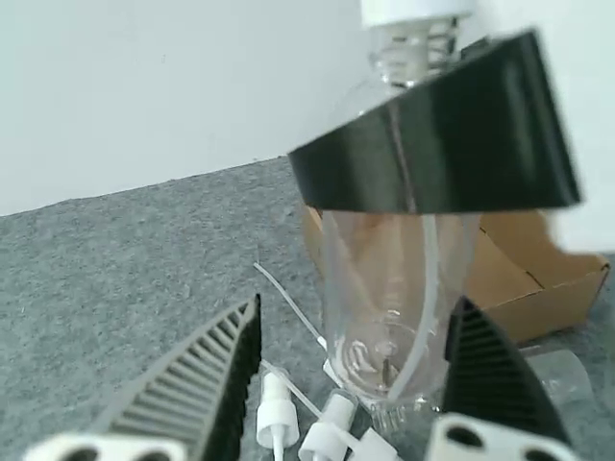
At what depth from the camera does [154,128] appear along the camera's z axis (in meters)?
0.45

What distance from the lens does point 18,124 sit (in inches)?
16.34

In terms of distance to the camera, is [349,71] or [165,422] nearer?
[165,422]

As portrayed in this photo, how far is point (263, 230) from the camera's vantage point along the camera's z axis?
36.6 centimetres

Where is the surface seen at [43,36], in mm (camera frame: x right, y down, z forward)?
(-232, -176, 382)

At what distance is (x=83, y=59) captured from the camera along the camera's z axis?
39.9 cm

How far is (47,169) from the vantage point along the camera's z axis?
0.44 metres

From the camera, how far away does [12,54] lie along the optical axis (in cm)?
38.3

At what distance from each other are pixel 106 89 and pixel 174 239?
0.566 ft

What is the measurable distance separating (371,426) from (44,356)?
0.670 ft

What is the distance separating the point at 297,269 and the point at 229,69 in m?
0.23

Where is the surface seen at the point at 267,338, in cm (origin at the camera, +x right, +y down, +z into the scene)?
(-2.4, 6.3, 26.9)

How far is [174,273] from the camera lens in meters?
0.33

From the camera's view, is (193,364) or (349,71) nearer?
(193,364)

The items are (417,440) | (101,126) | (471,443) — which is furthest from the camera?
(101,126)

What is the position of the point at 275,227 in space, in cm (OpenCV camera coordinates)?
(-2.7, -0.8, 36.8)

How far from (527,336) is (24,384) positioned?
29.6 cm

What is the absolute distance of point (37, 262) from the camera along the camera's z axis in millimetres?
353

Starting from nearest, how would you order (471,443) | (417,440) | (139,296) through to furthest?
(471,443) < (417,440) < (139,296)

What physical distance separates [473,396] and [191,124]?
429 mm

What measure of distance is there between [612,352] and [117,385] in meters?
0.29

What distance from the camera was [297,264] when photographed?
0.33 m

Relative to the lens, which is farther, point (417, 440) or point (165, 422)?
point (417, 440)
